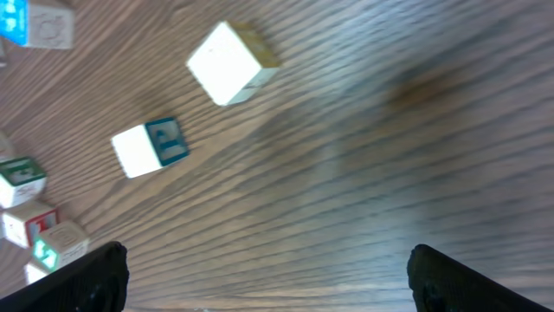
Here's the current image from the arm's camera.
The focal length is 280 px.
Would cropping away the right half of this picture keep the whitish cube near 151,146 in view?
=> yes
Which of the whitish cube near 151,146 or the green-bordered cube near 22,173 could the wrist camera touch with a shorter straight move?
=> the whitish cube
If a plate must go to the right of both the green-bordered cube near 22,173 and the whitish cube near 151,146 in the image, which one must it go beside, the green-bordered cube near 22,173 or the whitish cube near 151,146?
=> the whitish cube
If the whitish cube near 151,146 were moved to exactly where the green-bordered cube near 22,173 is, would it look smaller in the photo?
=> yes
